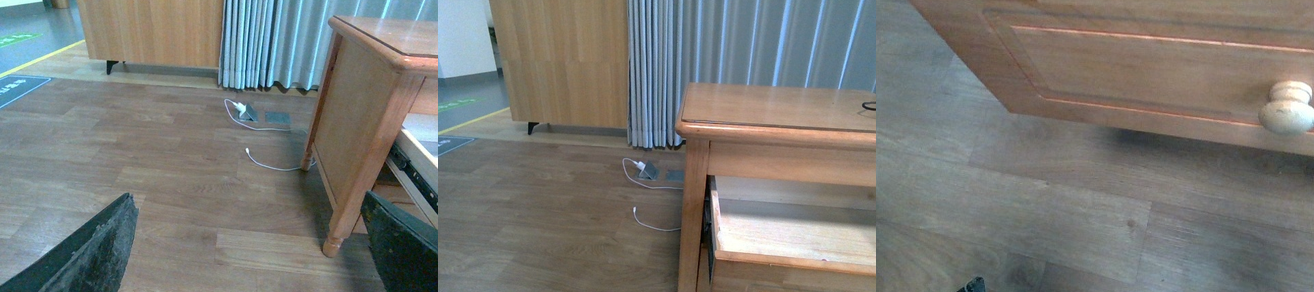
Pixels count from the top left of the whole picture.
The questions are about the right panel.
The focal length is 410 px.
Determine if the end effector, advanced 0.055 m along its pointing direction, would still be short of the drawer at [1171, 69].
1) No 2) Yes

2

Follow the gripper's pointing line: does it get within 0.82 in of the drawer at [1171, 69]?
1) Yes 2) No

2

